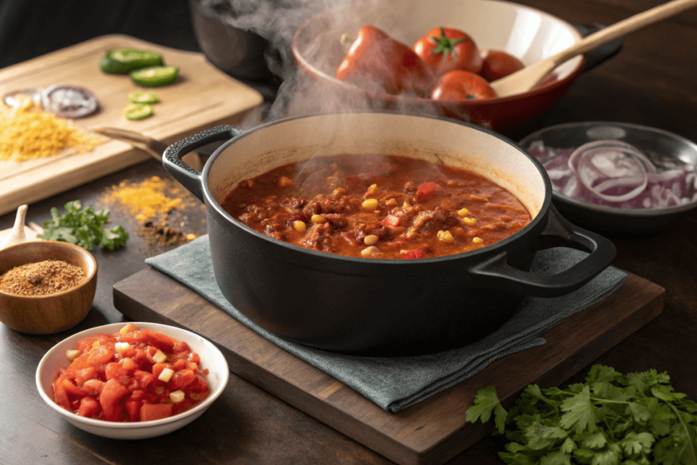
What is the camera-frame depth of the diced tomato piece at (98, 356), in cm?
141.4
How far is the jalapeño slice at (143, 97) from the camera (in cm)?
187.4
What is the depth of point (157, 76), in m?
1.91
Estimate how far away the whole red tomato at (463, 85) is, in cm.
170.9
